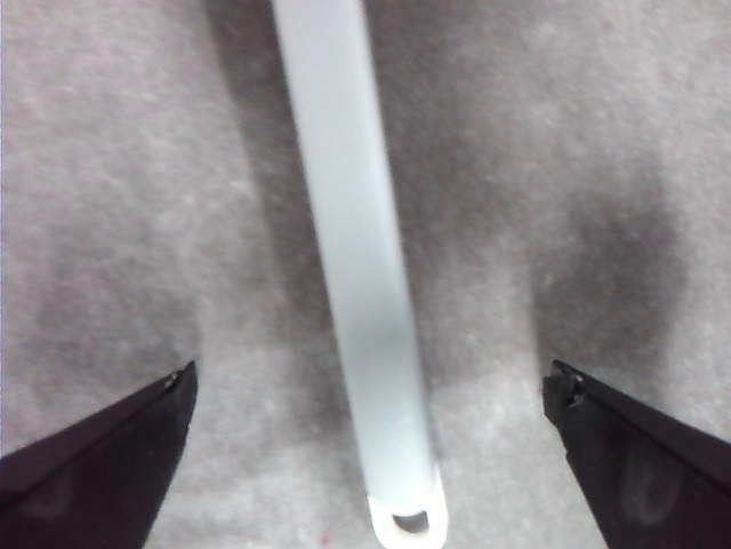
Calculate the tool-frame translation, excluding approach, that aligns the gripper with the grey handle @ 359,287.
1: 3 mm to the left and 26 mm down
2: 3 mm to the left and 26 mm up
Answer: 2
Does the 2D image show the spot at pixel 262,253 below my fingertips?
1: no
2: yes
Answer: 1
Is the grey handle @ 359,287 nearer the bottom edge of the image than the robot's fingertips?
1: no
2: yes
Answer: 1
